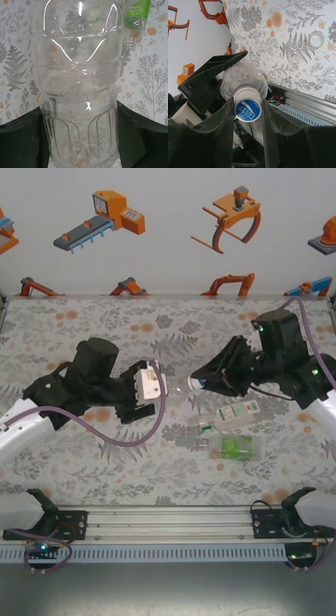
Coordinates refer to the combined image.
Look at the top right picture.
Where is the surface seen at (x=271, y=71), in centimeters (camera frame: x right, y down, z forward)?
(8.3, -5.2, 59.0)

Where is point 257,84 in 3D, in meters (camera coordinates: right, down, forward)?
(0.007, 0.000, 0.186)

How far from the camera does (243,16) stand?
59.0cm

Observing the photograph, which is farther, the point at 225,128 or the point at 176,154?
the point at 225,128

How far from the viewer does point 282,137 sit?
2.40 inches

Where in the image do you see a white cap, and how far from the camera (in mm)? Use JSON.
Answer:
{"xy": [315, 40], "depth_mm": 371}

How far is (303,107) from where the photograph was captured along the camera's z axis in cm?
51.7

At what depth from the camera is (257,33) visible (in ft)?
1.859

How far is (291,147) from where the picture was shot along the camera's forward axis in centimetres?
5.3

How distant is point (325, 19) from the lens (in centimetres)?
32.8

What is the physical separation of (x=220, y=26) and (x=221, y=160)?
808mm

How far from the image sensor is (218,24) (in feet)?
2.538

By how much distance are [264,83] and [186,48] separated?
0.647 m

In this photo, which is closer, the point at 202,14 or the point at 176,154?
the point at 176,154

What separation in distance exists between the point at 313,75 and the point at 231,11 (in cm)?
49.3

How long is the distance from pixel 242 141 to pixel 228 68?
1414mm

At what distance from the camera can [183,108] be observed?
21.8 centimetres

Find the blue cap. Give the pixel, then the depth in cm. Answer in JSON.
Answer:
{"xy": [247, 110], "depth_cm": 14.1}

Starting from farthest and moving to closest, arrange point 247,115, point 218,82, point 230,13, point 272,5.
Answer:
point 230,13
point 272,5
point 218,82
point 247,115
